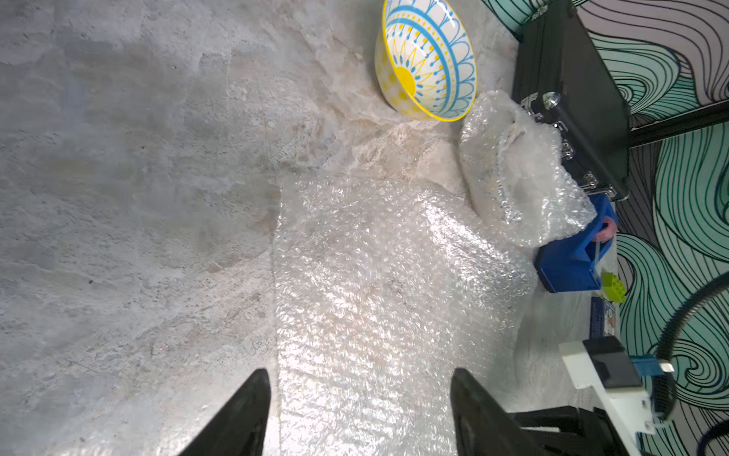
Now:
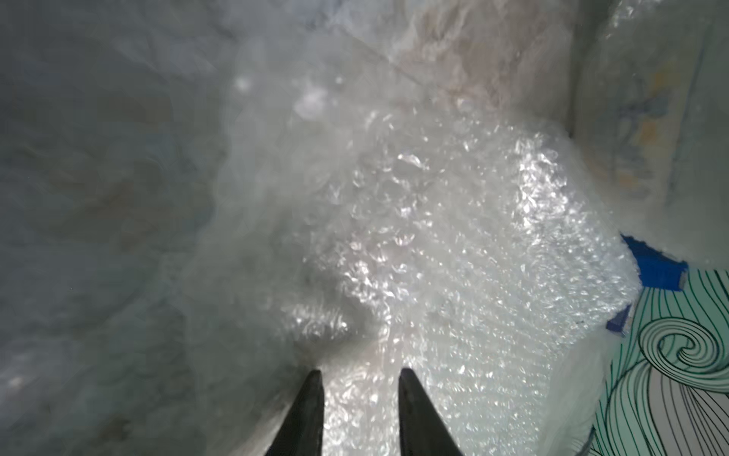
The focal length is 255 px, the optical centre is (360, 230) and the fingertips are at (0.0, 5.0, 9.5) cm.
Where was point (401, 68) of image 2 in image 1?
[352, 174]
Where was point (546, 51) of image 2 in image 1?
[435, 154]
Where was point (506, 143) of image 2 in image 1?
[410, 196]
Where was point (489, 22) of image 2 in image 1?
[394, 150]
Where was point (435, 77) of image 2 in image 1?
[370, 175]
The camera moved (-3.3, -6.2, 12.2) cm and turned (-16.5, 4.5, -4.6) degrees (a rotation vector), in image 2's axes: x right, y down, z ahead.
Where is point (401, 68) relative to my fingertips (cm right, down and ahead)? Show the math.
In image 1: (352, 174)
Lens distortion: small
Corrected for the turn = (352, 174) rotated by (16.5, -4.5, 4.6) degrees = (338, 87)
Parallax in x = 338 - 401 = -63 px
Pixels from centre = 338 - 360 = -22 px
Depth = (focal length * move right - pixels from centre * move ahead) / parallax = (255 * (-3.3) - (-22) * 12.2) / (-63) = (-841.5 - (-268.4)) / (-63) = -573.1 / (-63) = 9.1 cm
Right of the camera ≈ 1.5 cm
Down from the camera ≈ -5.4 cm
From the fingertips = (right, down, depth) - fingertips = (1.5, -5.4, 9.1) - (0.0, 5.0, 9.5) = (1.5, -10.4, -0.4) cm
Would closing now pinch that exact spot? no
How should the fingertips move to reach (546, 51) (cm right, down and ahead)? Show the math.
In image 1: (435, 154)
Lens distortion: small
Corrected for the turn = (435, 154) rotated by (16.5, -4.5, 4.6) degrees = (432, 73)
Parallax in x = 432 - 546 = -114 px
Pixels from centre = 432 - 360 = 72 px
Depth = (focal length * move right - pixels from centre * move ahead) / parallax = (255 * (-3.3) - 72 * 12.2) / (-114) = (-841.5 - 878.4) / (-114) = -1719.9 / (-114) = 15.1 cm
Right of the camera ≈ 11.0 cm
Down from the camera ≈ -9.9 cm
From the fingertips = (right, down, depth) - fingertips = (11.0, -9.9, 15.1) - (0.0, 5.0, 9.5) = (11.0, -14.9, 5.6) cm
Would closing now pinch that exact spot? no
